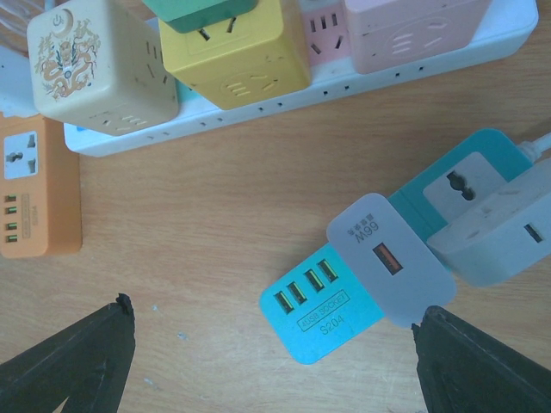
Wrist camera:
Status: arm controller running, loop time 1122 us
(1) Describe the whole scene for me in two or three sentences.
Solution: Several colourful power strips and cube-shaped plugs sit on a wood-grain surface, with a white strip along the top and a teal one at the right. An orange strip is at the left edge. Two dark gripper fingers reach in from the bottom corners.
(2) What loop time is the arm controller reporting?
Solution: 1122 us
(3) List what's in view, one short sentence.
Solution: There are white, teal and orange power strips, several coloured cube plugs, a grey adapter with one USB port, a white adapter and two dark gripper fingers on a wood-grain surface.
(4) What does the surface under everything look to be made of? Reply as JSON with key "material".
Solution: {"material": "wood"}
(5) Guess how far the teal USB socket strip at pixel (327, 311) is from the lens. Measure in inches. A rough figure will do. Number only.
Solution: 7
